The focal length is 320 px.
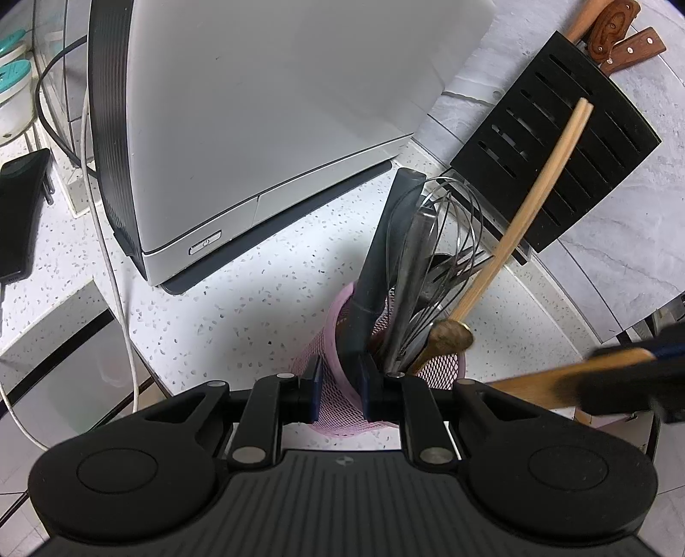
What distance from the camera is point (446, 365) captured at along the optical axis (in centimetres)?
16.9

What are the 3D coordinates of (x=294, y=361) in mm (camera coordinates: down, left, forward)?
(59, 39, 239)

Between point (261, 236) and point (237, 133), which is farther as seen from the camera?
point (261, 236)

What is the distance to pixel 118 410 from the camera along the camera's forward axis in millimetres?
243

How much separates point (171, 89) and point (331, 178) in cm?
22.2

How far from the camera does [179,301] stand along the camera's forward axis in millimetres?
224

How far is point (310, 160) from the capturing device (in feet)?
0.799

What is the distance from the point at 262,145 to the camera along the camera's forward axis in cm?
17.7

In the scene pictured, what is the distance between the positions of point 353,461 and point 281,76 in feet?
0.551

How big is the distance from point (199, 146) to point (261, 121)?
4.1 centimetres

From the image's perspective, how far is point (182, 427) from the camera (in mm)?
66

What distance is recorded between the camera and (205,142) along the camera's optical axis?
0.446 feet

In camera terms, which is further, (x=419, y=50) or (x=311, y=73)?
(x=419, y=50)

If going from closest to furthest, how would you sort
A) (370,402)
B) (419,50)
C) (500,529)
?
1. (500,529)
2. (370,402)
3. (419,50)

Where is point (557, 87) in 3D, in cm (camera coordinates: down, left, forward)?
(-20.8, -22.3, 22.8)

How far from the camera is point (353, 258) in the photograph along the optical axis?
0.316 m

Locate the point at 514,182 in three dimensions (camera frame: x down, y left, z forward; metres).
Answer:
(-0.121, -0.200, 0.322)

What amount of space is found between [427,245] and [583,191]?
29.1cm

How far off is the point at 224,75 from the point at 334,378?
0.146m

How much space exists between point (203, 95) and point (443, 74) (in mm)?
299

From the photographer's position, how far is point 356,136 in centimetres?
27.2

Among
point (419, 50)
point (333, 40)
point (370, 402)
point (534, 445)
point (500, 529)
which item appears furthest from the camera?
point (419, 50)

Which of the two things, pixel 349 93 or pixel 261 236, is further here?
pixel 261 236
